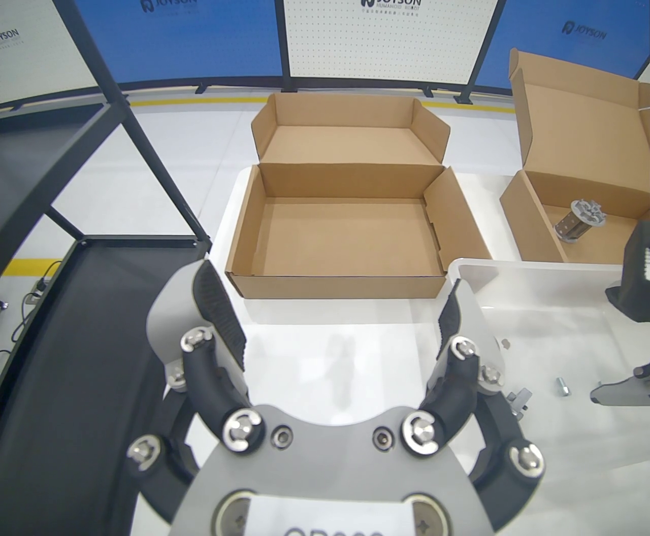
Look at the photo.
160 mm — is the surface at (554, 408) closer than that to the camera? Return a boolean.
False
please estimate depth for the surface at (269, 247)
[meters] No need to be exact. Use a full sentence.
The range from the camera to the surface at (269, 247) is 0.38 m.
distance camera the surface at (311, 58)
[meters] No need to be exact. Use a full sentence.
The camera sees the surface at (311, 58) at a depth of 1.52 m.
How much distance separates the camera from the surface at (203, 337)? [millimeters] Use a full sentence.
The range from the camera to the surface at (203, 337) is 83 mm.
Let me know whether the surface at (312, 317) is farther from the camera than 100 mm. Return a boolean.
True
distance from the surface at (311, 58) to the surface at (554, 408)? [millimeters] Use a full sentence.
The distance separating the surface at (311, 58) and the surface at (554, 408) is roughly 2024 mm.
